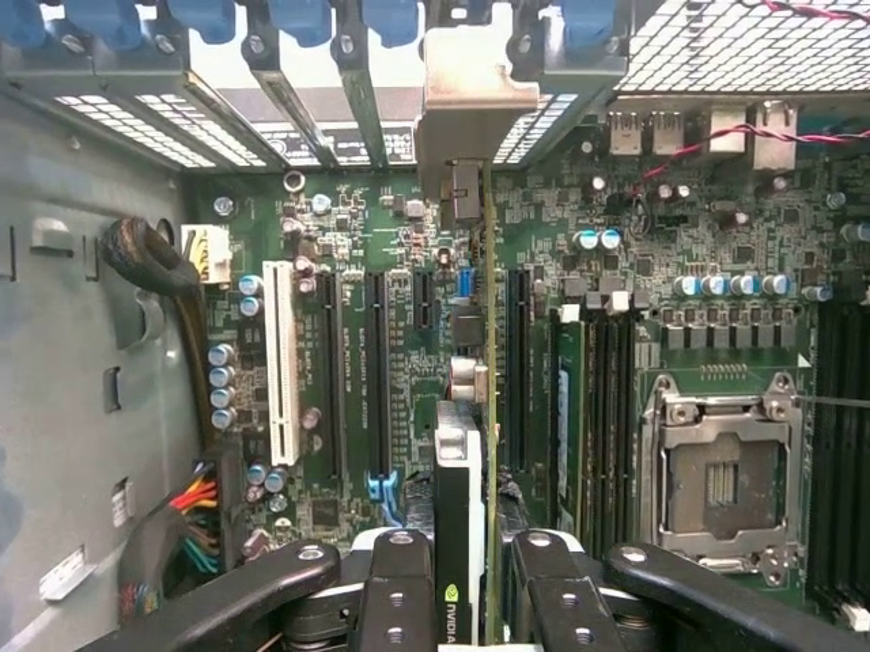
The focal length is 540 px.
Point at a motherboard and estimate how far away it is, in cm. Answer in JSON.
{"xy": [659, 299], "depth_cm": 23.9}
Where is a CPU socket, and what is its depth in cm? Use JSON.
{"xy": [721, 455], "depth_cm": 24.4}
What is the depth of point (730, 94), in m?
0.198
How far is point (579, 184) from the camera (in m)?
0.234
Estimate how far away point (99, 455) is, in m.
0.168
